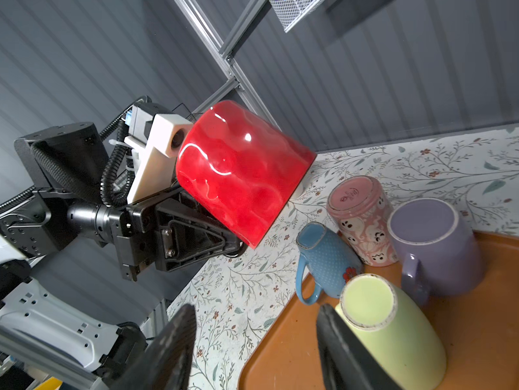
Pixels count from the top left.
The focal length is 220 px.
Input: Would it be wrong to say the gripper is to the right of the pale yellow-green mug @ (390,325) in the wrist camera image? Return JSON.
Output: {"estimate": "yes"}
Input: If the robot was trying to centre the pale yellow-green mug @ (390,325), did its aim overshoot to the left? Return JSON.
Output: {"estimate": "yes"}
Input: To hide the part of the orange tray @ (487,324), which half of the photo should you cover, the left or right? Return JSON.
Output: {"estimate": "right"}
